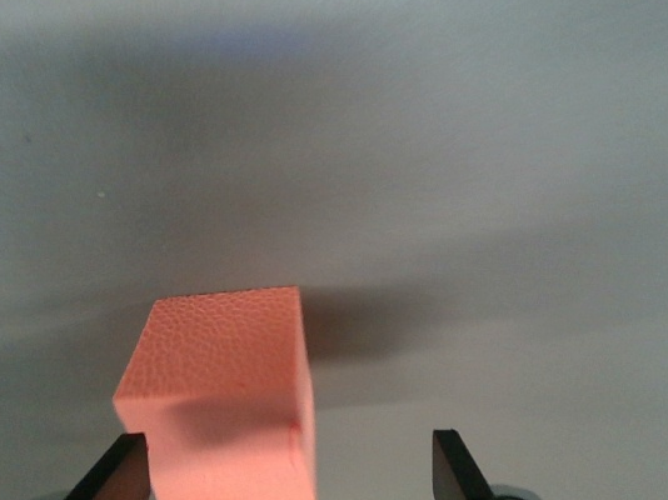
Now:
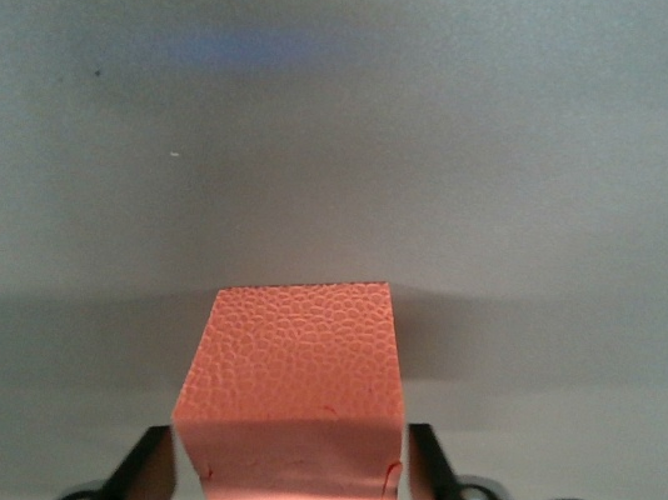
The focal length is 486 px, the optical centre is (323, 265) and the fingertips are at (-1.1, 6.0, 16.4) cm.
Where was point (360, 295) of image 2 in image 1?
[274, 297]
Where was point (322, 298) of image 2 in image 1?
[241, 301]
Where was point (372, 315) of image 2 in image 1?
[281, 312]
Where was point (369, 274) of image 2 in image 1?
[285, 279]
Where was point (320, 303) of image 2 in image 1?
[240, 305]
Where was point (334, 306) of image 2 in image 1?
[251, 307]
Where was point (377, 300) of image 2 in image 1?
[286, 300]
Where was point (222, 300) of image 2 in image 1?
[157, 308]
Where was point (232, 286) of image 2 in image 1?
[167, 297]
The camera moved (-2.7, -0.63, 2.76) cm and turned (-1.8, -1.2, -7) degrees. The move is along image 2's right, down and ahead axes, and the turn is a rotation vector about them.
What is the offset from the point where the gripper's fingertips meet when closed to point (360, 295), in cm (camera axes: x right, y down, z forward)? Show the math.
Match in image 1: (274, 297)
Lens distortion: small
With the camera's turn undone = (274, 297) rotated by (1.8, 1.2, 7) degrees = (282, 276)
Disparity in x = 282 - 360 = -78 px
Pixels from centre = 282 - 323 = -41 px
Depth = (focal length × move right - pixels from centre × move ahead) / disparity = (486 × (-2.7) - (-41) × 2.76) / (-78) = (-1312.2 - (-113.16)) / (-78) = -1199.04 / (-78) = 15.4 cm
Right of the camera = (x - centre x) × depth / focal length = (360 - 323) × 15.4 / 486 = 1.2 cm
Down from the camera = (y - centre y) × depth / focal length = (295 - 265) × 15.4 / 486 = 1.0 cm
From the fingertips = (right, down, depth) - fingertips = (1.2, 1.0, 15.4) - (-1.1, 6.0, 16.4) = (2.3, -5.0, -1.0) cm
Is that point where the fingertips would close? no
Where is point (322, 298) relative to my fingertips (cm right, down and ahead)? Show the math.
Match in image 1: (241, 301)
Lens distortion: small
With the camera's turn undone = (241, 301) rotated by (1.8, 1.2, 7) degrees = (249, 276)
Disparity in x = 249 - 322 = -73 px
Pixels from centre = 249 - 323 = -74 px
Depth = (focal length × move right - pixels from centre × move ahead) / disparity = (486 × (-2.7) - (-74) × 2.76) / (-73) = (-1312.2 - (-204.24)) / (-73) = -1107.96 / (-73) = 15.2 cm
Right of the camera = (x - centre x) × depth / focal length = (322 - 323) × 15.2 / 486 = 0.0 cm
Down from the camera = (y - centre y) × depth / focal length = (298 - 265) × 15.2 / 486 = 1.0 cm
From the fingertips = (right, down, depth) - fingertips = (0.0, 1.0, 15.2) - (-1.1, 6.0, 16.4) = (1.1, -5.0, -1.2) cm
Is that point where the fingertips would close? no
